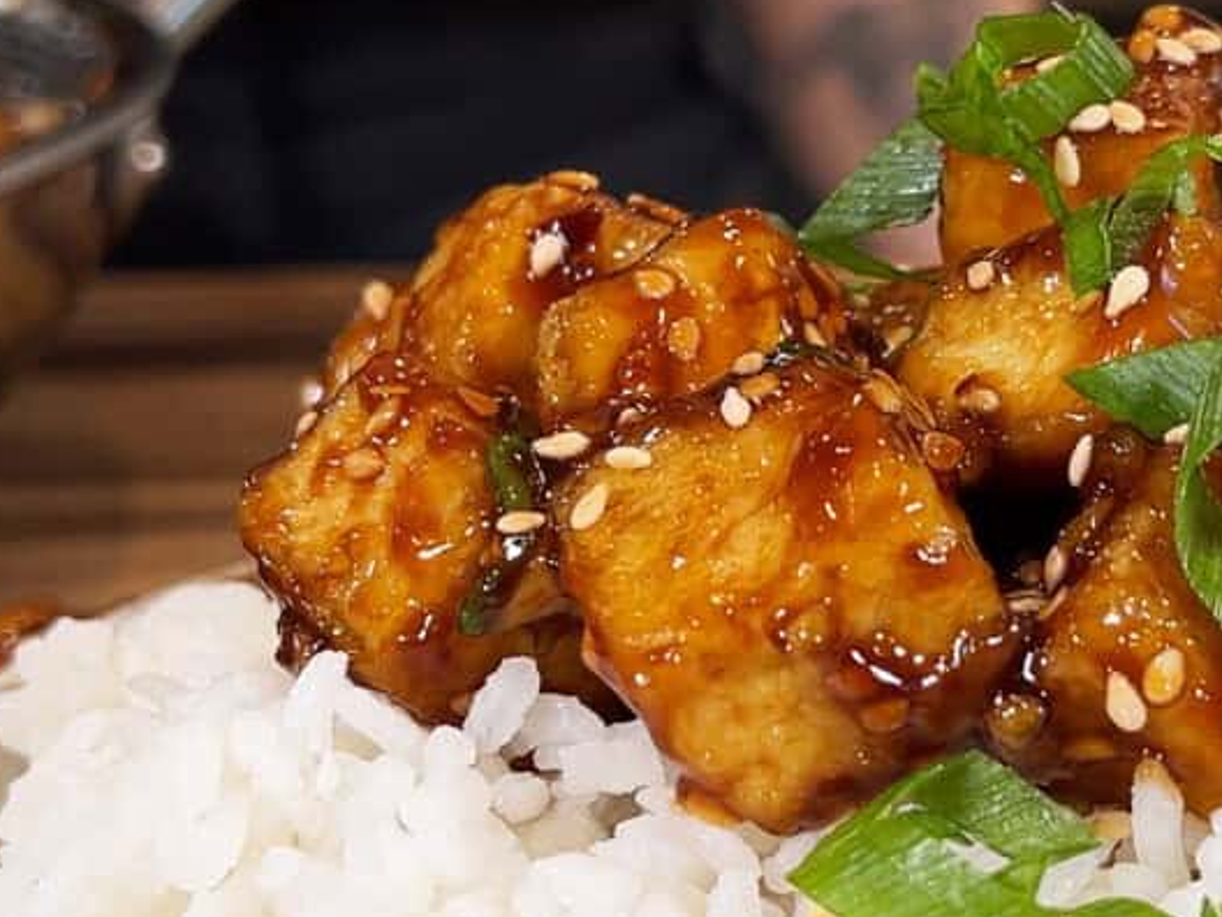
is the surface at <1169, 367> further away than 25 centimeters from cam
Yes.
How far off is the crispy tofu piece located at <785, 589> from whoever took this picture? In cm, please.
31.5 centimeters.
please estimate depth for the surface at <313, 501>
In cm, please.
33.2 centimeters.
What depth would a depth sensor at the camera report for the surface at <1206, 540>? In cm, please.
31.8 centimeters.
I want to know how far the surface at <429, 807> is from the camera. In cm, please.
32.9 centimeters.
